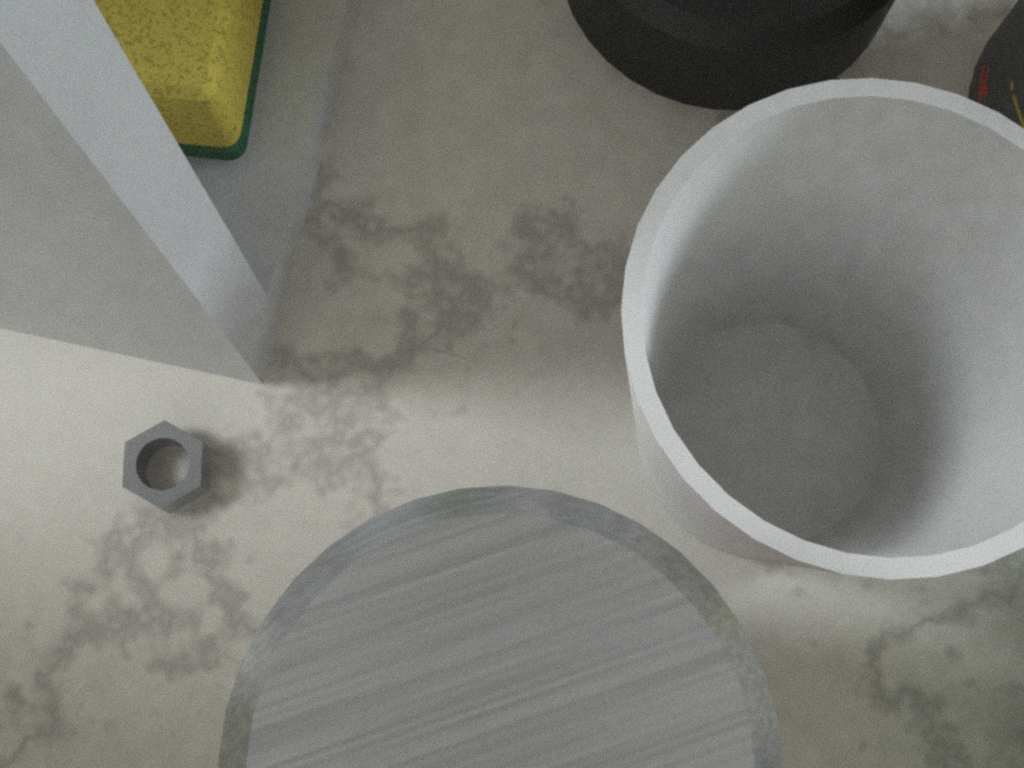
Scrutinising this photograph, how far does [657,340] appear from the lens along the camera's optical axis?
0.245 m

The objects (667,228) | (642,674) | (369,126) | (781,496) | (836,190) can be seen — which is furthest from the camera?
(369,126)

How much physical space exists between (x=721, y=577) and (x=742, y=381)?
42mm

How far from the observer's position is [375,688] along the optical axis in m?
0.154

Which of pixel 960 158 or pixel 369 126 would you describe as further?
pixel 369 126

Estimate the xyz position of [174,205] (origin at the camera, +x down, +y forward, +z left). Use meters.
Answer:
(-0.027, 0.203, 0.051)

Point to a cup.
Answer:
(837, 332)

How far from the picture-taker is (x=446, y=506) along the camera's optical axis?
16.0 cm

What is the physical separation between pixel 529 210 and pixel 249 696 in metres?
0.164

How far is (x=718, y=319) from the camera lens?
0.279 metres

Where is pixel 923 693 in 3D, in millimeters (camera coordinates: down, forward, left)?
(63, 273, -84)

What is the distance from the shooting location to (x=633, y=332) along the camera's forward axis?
0.196m

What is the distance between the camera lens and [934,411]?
25.6 cm

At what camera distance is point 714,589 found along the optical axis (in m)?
0.160

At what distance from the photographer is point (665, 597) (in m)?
0.156

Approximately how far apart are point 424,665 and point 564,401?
13.7 centimetres

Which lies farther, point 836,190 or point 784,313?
point 784,313

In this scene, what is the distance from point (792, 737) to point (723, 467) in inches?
2.22
